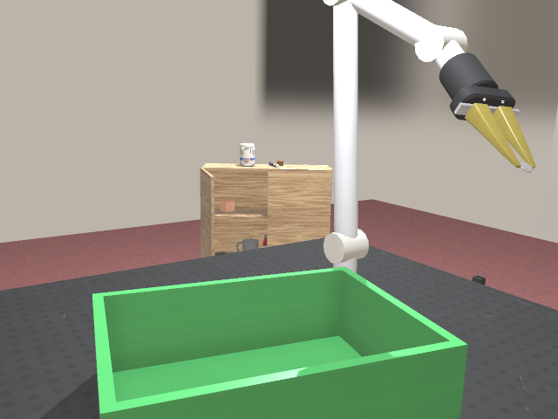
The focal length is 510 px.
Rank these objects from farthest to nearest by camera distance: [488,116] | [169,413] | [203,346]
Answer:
[203,346] → [488,116] → [169,413]

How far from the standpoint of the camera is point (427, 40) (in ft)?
2.80

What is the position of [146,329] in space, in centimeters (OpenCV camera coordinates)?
(-19.2, 17.4, 74.7)

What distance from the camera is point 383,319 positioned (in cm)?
73.4

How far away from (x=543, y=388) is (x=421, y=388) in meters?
0.27

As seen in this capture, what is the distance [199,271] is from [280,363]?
1.546 feet

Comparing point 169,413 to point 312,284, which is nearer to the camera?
point 169,413

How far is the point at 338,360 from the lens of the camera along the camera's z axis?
78.7 centimetres

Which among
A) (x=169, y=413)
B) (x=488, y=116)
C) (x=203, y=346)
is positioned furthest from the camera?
(x=203, y=346)

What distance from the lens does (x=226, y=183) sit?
8.770ft

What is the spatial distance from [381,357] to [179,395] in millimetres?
219

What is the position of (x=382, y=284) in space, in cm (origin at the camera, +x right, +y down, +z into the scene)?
(22.9, 16.6, 113.1)

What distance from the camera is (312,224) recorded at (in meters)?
2.55

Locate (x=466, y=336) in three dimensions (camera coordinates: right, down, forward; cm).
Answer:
(32.5, 22.0, 88.1)

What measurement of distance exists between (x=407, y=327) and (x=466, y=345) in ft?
0.33

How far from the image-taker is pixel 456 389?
59.7 cm

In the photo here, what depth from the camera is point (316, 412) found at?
0.53 meters

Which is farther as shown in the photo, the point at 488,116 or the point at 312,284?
the point at 312,284

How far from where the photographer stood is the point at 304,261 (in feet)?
4.21

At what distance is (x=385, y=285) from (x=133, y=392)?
61.6 centimetres

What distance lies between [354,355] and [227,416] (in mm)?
351

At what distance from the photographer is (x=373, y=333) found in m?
0.76

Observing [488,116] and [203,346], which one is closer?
[488,116]
